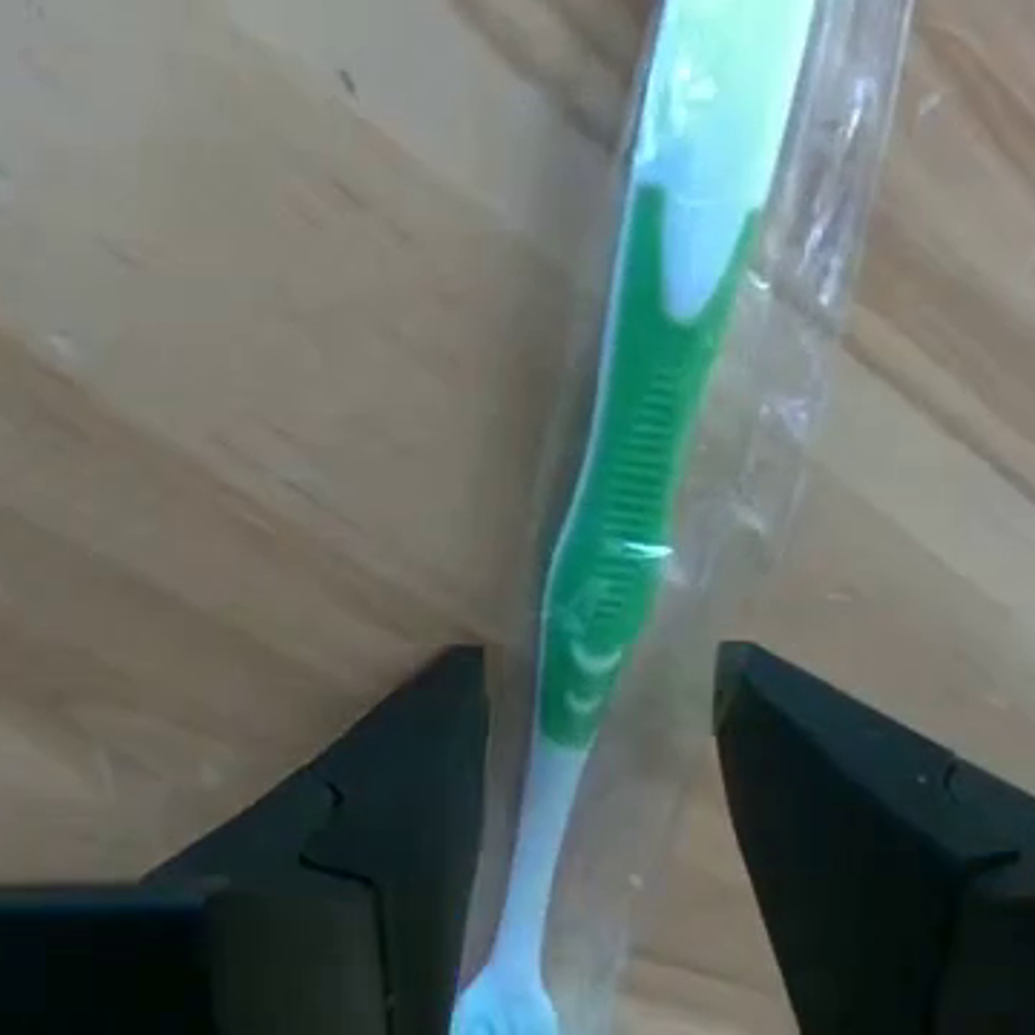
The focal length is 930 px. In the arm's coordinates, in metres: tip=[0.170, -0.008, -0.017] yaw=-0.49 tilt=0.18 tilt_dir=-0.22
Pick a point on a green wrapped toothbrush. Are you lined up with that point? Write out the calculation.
Green wrapped toothbrush: at (628, 493)
Spot straight below the gripper: (614, 673)
Offset right in the picture ≈ -0.004 m
Offset up in the picture ≈ 0.026 m
Picture right, in the arm's axes = (cos(yaw), sin(yaw)) = (cos(-0.49), sin(-0.49)) = (0.882, -0.471)
Picture up, in the arm's axes = (-sin(yaw), cos(yaw)) = (0.471, 0.882)
Move = offset right · picture right + offset up · picture up = -0.004 · (0.882, -0.471) + 0.026 · (0.471, 0.882) = (0.009, 0.025) m
Goal = tip + move = (0.170, -0.008) + (0.009, 0.025) = (0.179, 0.017) m
Distance to move = √(0.009² + 0.025²) = 0.027 m
Lined up (within 0.02 m)? 0.027 ≥ 0.02, so no
